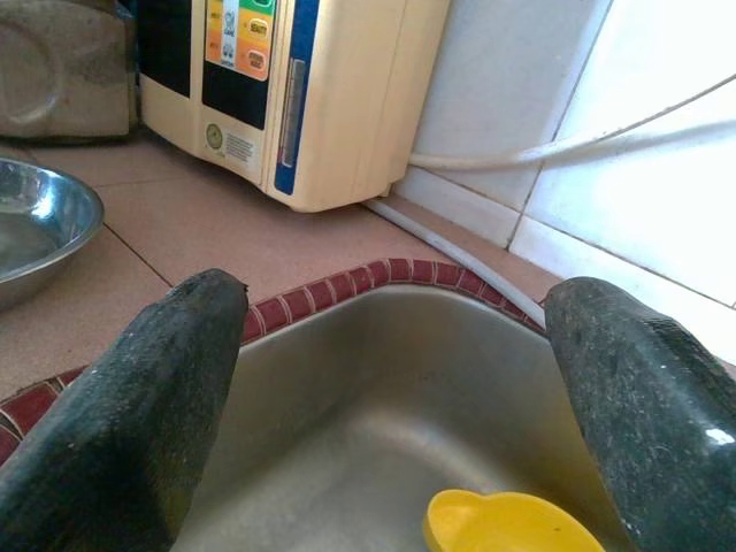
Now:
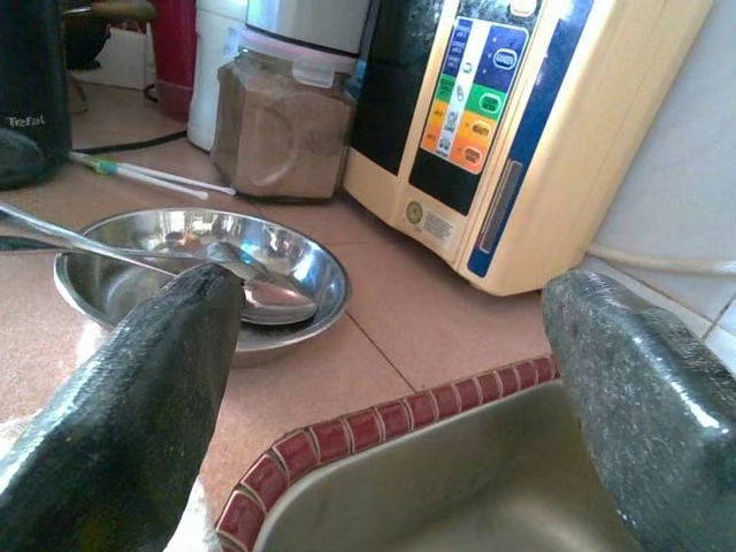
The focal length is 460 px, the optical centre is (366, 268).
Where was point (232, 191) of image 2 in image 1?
out of view
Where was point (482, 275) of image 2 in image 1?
[289, 192]
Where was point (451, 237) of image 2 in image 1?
[253, 156]
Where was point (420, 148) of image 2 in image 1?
[206, 61]
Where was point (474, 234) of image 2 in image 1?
[274, 148]
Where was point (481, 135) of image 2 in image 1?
[260, 34]
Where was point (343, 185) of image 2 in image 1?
[141, 120]
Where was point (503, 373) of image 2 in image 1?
[314, 288]
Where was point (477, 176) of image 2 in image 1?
[265, 83]
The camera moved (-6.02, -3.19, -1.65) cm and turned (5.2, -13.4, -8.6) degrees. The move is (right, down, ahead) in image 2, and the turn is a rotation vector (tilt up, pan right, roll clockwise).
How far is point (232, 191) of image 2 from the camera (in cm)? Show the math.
In image 1: out of view, so can't triangulate
Depth ≈ 45.4 cm
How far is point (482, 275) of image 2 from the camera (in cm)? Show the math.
In image 1: (289, 192)
Lens distortion: small
Corrected for the turn = (289, 192) rotated by (-5.2, 13.4, 8.6) degrees = (406, 232)
Shift in x = 406 - 482 = -76 px
Pixels from centre = 406 - 366 = 40 px
Depth = (focal length · move right - pixels from centre · move ahead) / shift = (460 · (-6.02) - 40 · (-1.65)) / (-76) = (-2769.2 - (-66)) / (-76) = -2703.2 / (-76) = 35.6 cm
